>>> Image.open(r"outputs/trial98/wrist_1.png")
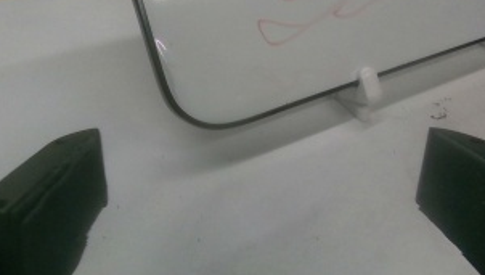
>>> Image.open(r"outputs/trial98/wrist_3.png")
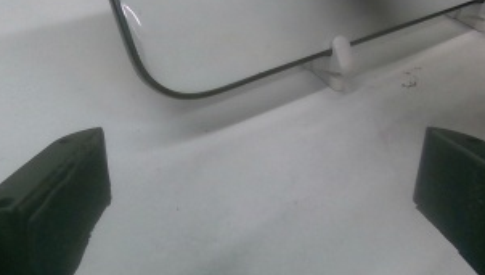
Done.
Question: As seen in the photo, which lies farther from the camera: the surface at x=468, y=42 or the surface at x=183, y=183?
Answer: surface at x=468, y=42

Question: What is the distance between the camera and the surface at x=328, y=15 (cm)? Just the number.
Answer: 21.8

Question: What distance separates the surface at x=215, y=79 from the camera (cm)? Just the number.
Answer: 18.8

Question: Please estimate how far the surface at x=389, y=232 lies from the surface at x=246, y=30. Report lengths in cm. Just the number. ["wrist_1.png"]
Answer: 12.9

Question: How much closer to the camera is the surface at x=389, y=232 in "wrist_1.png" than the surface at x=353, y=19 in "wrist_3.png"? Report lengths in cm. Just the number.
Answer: 4.6

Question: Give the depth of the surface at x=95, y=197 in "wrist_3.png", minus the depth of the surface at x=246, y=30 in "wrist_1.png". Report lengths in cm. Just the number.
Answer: -10.6

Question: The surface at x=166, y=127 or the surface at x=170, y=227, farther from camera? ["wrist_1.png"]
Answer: surface at x=166, y=127

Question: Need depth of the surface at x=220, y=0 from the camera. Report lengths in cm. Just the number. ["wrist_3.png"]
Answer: 18.5

